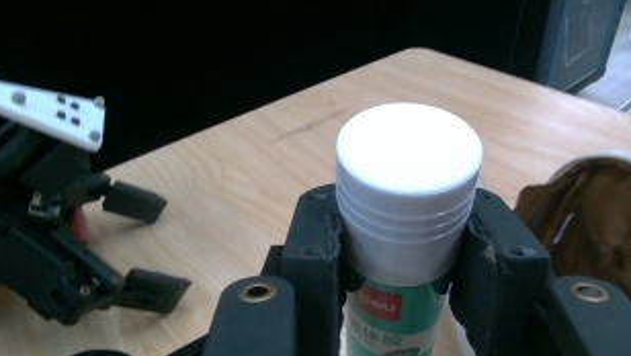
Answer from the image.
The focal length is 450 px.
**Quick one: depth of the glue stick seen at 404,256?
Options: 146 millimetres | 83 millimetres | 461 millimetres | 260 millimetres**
83 millimetres

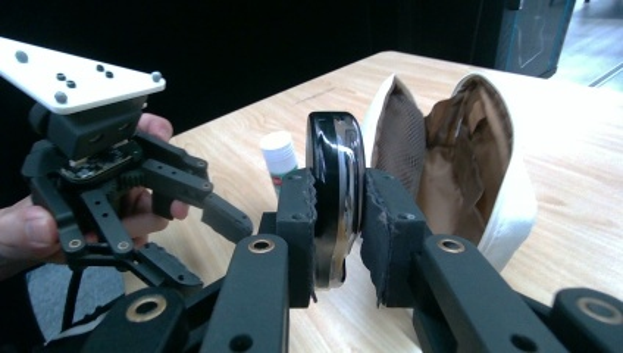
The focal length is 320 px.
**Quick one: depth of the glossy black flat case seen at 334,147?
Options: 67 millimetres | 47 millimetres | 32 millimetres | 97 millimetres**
97 millimetres

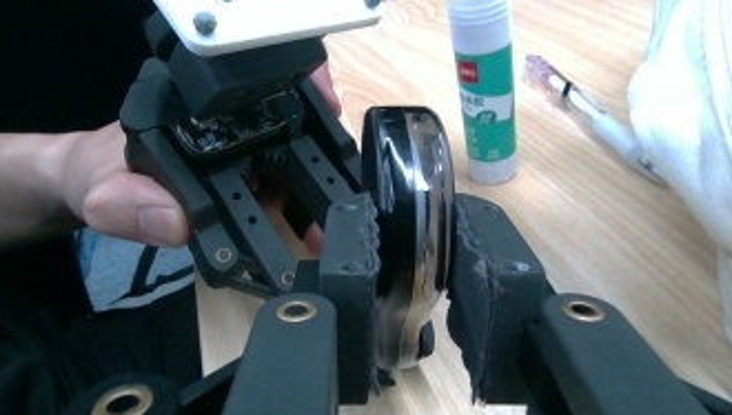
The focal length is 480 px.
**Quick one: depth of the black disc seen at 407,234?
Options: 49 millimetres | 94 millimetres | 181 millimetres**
94 millimetres

